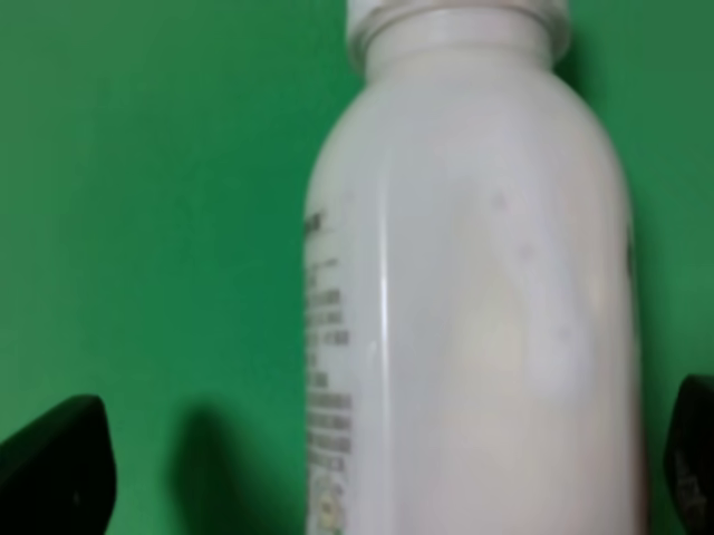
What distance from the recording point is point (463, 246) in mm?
75

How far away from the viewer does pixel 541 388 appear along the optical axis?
0.072m

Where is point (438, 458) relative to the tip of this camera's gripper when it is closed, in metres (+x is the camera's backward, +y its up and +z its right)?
(0.051, 0.010, 0.005)

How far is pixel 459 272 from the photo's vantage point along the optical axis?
2.94 inches

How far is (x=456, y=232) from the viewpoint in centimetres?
7.5

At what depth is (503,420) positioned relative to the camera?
7.2cm

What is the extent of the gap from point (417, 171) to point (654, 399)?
0.227ft

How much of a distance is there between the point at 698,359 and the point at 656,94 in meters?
0.048

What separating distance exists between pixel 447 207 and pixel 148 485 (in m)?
0.063

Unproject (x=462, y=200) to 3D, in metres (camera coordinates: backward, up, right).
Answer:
(-0.075, 0.008, 0.011)

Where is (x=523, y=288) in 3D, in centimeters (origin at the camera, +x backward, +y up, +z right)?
(-7.4, -0.2, 1.7)

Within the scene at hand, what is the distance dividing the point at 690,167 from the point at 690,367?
3.6cm

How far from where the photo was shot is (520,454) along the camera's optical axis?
2.82 inches

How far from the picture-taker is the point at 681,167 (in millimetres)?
123

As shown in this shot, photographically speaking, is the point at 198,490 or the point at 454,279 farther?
the point at 198,490

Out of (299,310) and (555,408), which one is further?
(299,310)

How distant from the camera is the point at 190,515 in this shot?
116 millimetres

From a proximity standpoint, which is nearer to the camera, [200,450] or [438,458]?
[438,458]

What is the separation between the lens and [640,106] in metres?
0.125

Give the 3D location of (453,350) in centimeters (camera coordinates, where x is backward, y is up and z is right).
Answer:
(-7.4, -0.9, 1.0)

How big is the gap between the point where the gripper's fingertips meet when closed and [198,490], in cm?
3.4

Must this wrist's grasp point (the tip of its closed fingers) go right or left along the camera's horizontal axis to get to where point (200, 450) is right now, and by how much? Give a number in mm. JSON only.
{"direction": "left", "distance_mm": 32}
